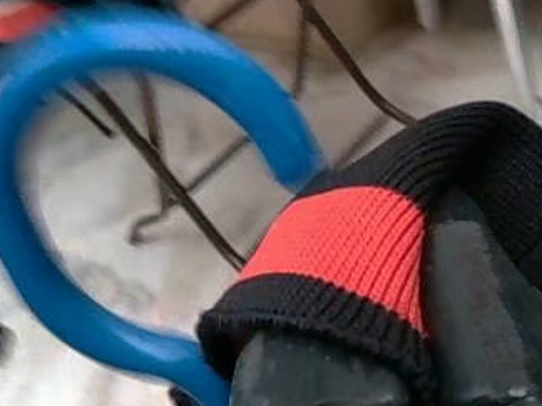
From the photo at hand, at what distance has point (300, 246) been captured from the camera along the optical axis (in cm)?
7.0

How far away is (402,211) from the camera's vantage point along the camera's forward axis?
2.83 inches

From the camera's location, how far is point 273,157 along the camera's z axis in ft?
0.274

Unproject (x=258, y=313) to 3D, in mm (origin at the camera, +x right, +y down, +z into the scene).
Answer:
(-1, 11, 65)

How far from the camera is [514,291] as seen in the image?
2.55 inches

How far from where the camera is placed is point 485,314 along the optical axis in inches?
2.44

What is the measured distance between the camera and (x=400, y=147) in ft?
0.276

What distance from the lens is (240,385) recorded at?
0.067 meters

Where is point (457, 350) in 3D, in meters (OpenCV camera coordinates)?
(0.017, 0.014, 0.061)

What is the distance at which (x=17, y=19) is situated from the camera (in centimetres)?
52.1

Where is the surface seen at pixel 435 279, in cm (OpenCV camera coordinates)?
(1.7, 0.8, 6.6)

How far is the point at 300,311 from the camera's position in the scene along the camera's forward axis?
0.063 meters
